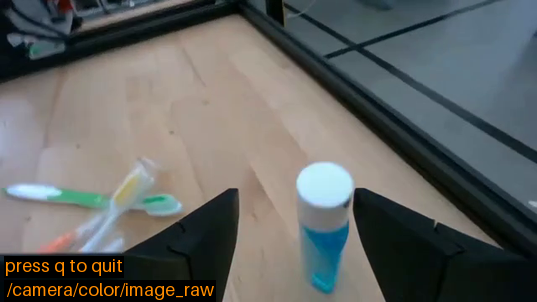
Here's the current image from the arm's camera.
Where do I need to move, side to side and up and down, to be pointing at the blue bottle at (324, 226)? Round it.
Right: 0.01 m / down: 0.01 m

